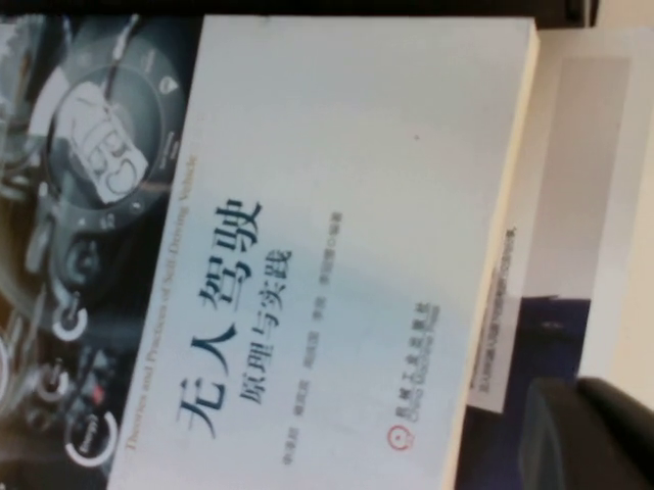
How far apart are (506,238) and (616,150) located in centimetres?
3.9

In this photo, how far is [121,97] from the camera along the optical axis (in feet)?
0.719

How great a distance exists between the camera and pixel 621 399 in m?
0.105

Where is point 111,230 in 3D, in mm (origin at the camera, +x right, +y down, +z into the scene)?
(-74, -10, 216)

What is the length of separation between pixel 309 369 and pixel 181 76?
0.352 feet

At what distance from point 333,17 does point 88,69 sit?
0.096m

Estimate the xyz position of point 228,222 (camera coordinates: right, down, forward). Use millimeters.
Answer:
(-31, -12, 197)

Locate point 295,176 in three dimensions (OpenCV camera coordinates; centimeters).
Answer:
(-0.9, -2.6, 18.9)

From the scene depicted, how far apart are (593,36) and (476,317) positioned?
0.093 meters

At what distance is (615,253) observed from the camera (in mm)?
178

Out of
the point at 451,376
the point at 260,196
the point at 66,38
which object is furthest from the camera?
the point at 66,38

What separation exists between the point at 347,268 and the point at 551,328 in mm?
62

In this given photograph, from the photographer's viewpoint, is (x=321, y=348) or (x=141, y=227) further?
(x=141, y=227)

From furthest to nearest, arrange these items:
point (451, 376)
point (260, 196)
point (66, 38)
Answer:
point (66, 38) → point (260, 196) → point (451, 376)

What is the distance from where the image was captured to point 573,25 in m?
0.188

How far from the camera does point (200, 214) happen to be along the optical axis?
201 mm

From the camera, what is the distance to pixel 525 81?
6.67 inches

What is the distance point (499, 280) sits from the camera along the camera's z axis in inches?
7.49

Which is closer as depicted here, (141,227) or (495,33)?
(495,33)

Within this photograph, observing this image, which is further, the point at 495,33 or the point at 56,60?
the point at 56,60

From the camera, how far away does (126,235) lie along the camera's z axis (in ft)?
0.698

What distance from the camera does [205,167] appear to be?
20.2 centimetres

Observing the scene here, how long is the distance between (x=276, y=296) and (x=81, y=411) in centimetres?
8.3
